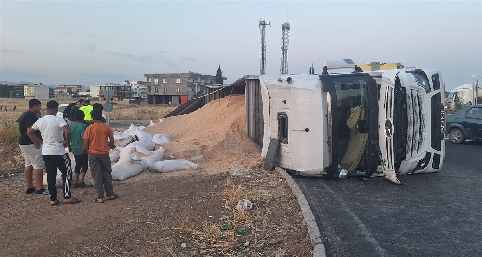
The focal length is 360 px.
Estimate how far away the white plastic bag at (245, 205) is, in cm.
562.1
